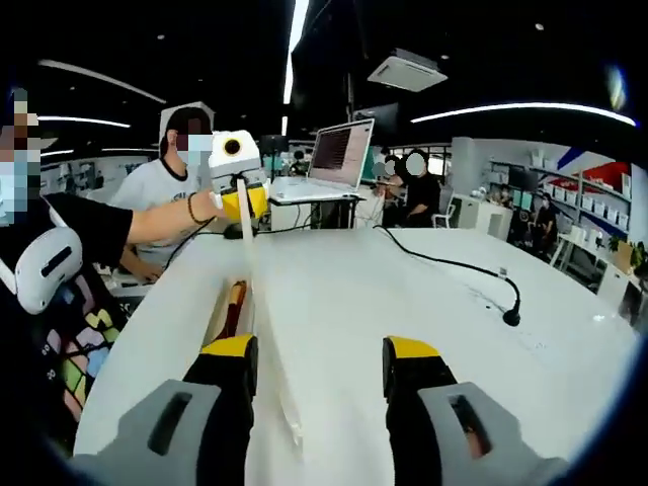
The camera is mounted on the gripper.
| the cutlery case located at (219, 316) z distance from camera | 0.26 metres |
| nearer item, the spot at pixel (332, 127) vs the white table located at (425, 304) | The white table located at (425, 304) |
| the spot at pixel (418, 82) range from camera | 2.37 metres |
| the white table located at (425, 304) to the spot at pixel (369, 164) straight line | 1.65 metres |
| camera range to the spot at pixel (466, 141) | 4.14 metres |
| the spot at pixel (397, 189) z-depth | 2.26 metres |
